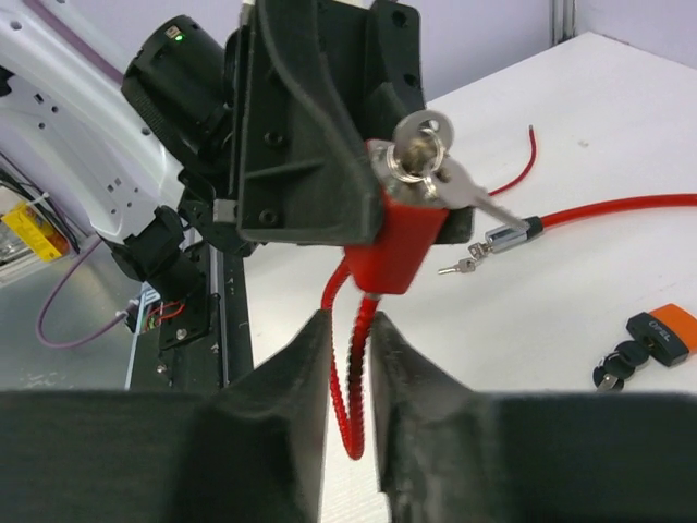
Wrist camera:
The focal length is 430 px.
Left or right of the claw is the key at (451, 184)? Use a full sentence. Relative to my fingers, the key at (451, 184) is on my right.
